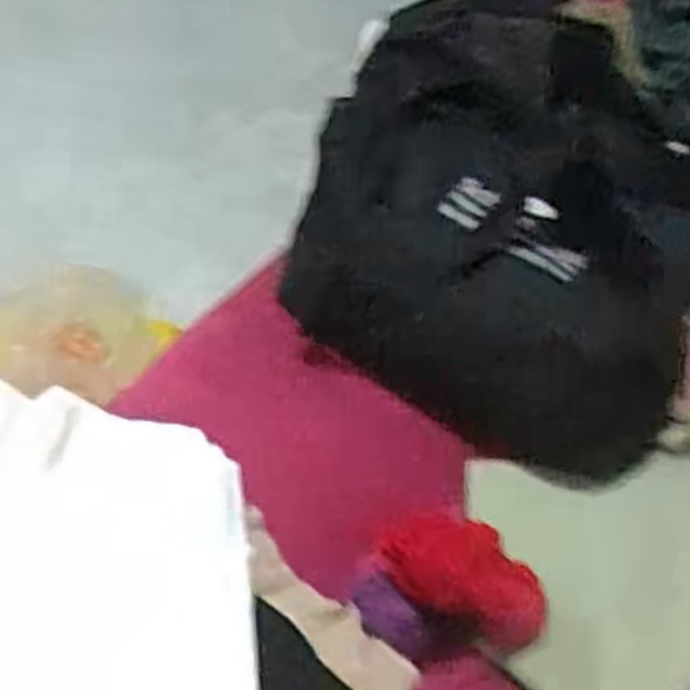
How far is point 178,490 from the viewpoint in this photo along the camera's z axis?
2.048 ft

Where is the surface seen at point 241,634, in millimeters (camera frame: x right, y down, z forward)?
(-64, 178, 581)

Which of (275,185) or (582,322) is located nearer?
(582,322)

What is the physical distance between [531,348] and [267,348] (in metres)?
0.222

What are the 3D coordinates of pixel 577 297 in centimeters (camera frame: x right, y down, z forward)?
(17.9, -3.6, 73.9)

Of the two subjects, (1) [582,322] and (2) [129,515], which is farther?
(1) [582,322]

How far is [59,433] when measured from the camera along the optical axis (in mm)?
614

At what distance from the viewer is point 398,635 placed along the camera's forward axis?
64.5 cm

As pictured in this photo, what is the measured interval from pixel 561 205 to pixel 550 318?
8.7 centimetres

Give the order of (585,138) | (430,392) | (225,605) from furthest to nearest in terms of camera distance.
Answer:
(430,392) → (585,138) → (225,605)

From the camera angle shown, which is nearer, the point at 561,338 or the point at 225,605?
the point at 225,605

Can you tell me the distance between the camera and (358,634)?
63.6cm

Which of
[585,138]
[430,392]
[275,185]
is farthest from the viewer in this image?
[275,185]

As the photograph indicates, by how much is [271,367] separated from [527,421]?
221 millimetres

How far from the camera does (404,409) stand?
808mm

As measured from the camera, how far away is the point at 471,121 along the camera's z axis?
78.5cm

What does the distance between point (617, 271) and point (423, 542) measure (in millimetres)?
253

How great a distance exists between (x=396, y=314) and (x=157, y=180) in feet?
3.091

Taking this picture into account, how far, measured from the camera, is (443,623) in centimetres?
64.3

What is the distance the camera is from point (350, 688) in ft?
1.940

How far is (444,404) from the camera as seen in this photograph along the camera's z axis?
31.44 inches

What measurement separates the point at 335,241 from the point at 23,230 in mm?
930

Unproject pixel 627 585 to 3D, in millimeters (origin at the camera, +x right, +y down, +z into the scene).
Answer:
(195, 166, 644)
